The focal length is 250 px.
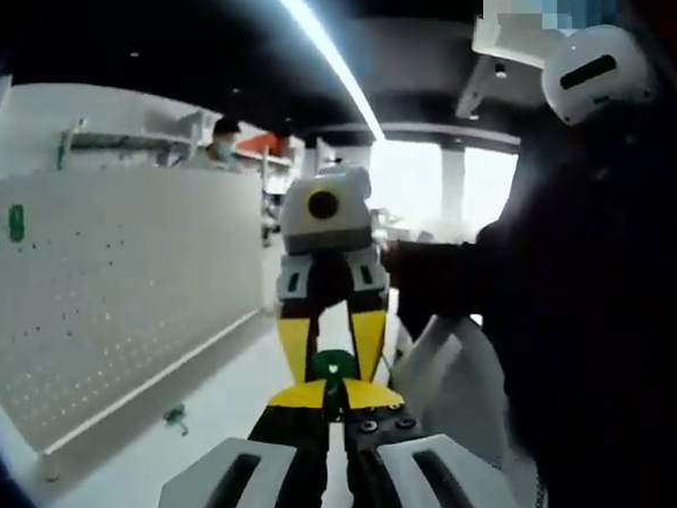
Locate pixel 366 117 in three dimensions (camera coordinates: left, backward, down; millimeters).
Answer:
(-477, -3655, -2300)

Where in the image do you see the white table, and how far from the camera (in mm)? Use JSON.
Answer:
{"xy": [235, 398], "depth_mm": 321}

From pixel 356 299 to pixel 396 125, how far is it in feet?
16.840

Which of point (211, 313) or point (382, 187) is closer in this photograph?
point (211, 313)

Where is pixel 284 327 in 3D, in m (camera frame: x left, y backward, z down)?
(0.035, -0.152, 0.048)

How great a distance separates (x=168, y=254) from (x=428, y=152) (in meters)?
5.379

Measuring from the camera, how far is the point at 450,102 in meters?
3.240

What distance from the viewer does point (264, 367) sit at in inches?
16.27

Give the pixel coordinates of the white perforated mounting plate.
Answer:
(108,294)

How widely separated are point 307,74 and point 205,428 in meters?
3.497

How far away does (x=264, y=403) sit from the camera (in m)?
0.323

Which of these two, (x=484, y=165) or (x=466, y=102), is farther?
(x=484, y=165)

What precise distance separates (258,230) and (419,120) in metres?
4.753

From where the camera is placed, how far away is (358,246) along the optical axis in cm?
21.7

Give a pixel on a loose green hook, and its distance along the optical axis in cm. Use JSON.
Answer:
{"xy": [175, 417], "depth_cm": 24.7}

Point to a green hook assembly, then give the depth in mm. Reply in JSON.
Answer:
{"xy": [333, 365], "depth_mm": 117}

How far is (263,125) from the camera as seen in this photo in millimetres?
3828

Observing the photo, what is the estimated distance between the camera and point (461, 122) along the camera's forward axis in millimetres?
3908

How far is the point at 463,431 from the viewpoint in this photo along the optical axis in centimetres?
17.9

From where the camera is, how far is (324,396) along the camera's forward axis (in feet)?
0.299

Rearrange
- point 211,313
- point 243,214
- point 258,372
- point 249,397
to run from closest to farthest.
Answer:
point 249,397 → point 258,372 → point 211,313 → point 243,214
